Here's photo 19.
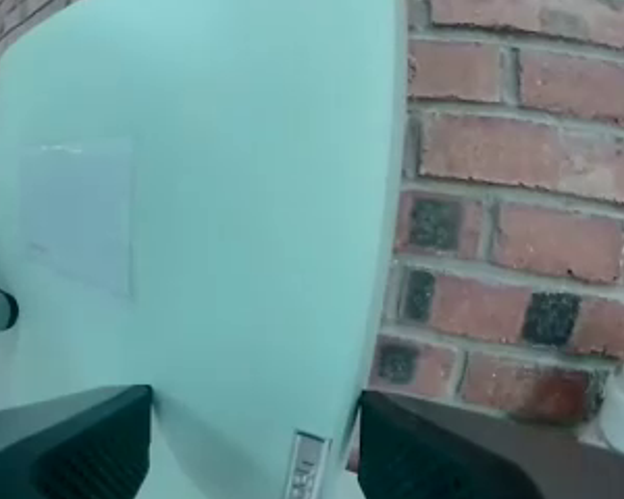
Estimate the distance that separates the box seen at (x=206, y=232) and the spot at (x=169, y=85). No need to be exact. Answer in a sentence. The distance separating the box seen at (x=206, y=232) and the spot at (x=169, y=85) is roughly 5 centimetres.
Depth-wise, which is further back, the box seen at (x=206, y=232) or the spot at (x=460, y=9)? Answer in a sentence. In terms of distance to the camera, between the box seen at (x=206, y=232) and the spot at (x=460, y=9) the larger belongs to the spot at (x=460, y=9).
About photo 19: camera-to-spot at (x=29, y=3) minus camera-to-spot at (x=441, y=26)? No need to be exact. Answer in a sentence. Along the optical axis, the spot at (x=29, y=3) is offset behind the spot at (x=441, y=26) by 14 centimetres.
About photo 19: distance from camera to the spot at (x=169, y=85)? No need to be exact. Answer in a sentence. Relative to the camera, the spot at (x=169, y=85) sits at a depth of 8 centimetres.
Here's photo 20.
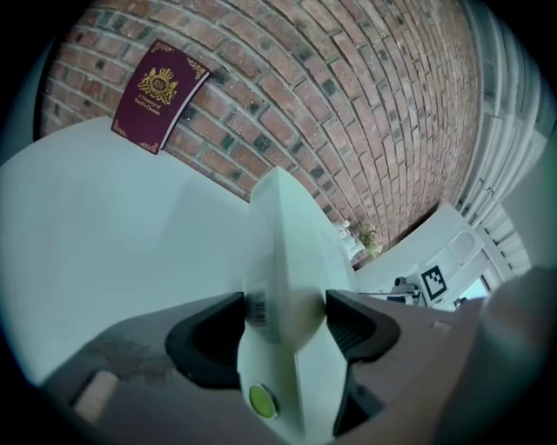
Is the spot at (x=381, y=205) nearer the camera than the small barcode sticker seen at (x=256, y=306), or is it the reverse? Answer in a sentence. When the spot at (x=381, y=205) and the small barcode sticker seen at (x=256, y=306) are compared by distance to the camera, the closer is the small barcode sticker seen at (x=256, y=306).
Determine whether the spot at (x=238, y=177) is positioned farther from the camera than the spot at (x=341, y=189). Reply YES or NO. NO.
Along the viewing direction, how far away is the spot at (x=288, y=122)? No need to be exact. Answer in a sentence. The spot at (x=288, y=122) has a depth from the camera of 28 centimetres.
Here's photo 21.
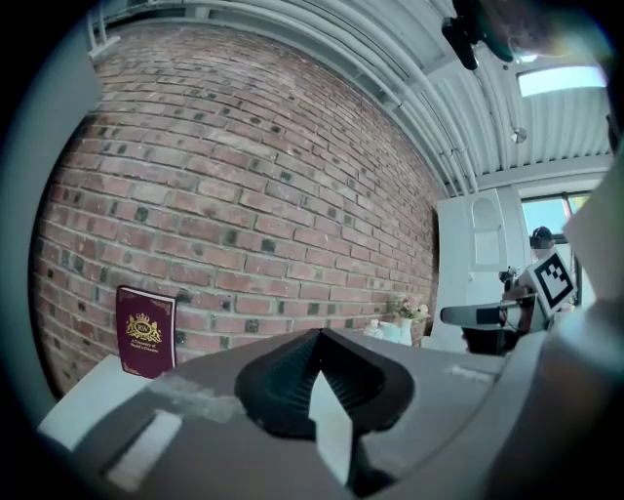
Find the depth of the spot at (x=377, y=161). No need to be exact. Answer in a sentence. From where the picture was taken, the spot at (x=377, y=161) is about 71 centimetres away.
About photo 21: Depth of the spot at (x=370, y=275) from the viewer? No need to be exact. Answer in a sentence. The spot at (x=370, y=275) appears at a camera distance of 62 centimetres.
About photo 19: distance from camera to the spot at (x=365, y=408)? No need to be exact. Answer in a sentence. In camera coordinates, the spot at (x=365, y=408) has a depth of 9 centimetres.
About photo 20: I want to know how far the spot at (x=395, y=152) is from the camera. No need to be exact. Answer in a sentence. The camera sees the spot at (x=395, y=152) at a depth of 39 centimetres.
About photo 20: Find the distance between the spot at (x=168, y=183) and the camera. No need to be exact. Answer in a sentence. The estimated depth of the spot at (x=168, y=183) from the camera is 22 centimetres.
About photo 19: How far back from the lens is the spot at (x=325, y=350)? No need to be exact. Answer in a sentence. The z-distance from the camera to the spot at (x=325, y=350) is 7 centimetres.
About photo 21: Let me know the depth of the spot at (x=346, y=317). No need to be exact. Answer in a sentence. The spot at (x=346, y=317) has a depth from the camera of 54 centimetres.
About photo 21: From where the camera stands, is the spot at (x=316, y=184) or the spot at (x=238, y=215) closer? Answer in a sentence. Checking the spot at (x=316, y=184) against the spot at (x=238, y=215), the one with less depth is the spot at (x=238, y=215).
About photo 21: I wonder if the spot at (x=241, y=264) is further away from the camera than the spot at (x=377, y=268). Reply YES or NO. NO.
